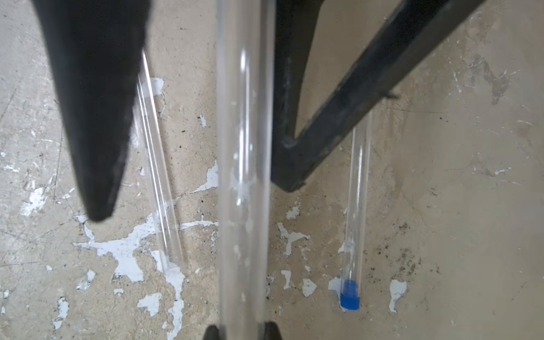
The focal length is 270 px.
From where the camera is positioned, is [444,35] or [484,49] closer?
[444,35]

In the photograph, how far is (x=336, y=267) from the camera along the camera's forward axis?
0.24 metres

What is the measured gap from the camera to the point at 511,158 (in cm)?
33.1

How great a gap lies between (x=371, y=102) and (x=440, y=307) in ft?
0.99

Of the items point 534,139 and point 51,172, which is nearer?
point 51,172

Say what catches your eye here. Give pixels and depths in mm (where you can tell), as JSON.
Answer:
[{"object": "blue stopper", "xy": [351, 300], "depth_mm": 234}, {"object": "clear test tube", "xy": [242, 157]}, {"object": "bare tube", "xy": [157, 181], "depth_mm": 179}]

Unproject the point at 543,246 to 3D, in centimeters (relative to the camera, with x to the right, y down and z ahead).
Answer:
(31.7, 8.6, 36.4)

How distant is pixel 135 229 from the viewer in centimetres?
17.4

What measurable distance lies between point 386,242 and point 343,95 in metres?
0.22

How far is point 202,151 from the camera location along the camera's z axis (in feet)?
0.63

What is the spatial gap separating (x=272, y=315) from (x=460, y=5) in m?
0.21

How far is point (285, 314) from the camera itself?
0.22 metres

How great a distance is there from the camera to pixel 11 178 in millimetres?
144

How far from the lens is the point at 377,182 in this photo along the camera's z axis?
25.8 cm

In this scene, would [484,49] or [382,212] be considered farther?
[484,49]

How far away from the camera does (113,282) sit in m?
0.17

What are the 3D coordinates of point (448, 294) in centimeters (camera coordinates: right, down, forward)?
(17.9, 12.1, 30.1)

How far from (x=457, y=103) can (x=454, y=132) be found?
0.03 m
